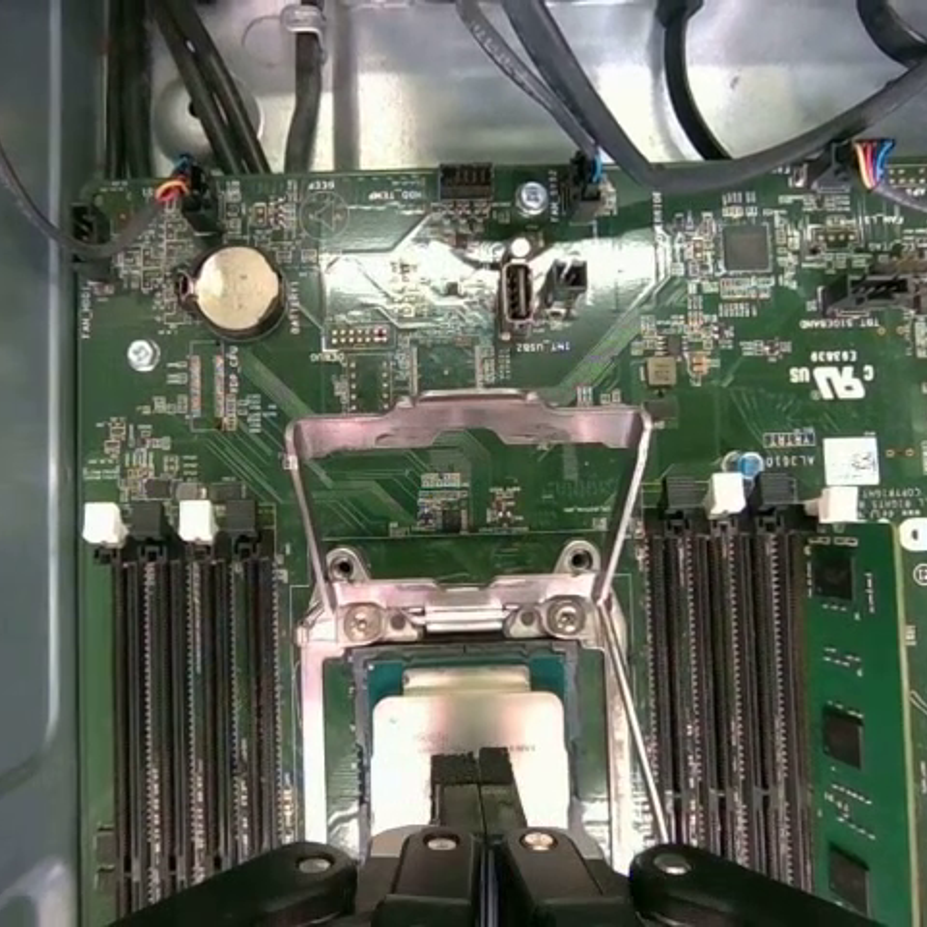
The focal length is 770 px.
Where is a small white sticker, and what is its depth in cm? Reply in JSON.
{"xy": [850, 458], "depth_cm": 18.2}
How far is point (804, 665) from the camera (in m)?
0.172
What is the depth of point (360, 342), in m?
0.184
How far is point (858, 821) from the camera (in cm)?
15.7
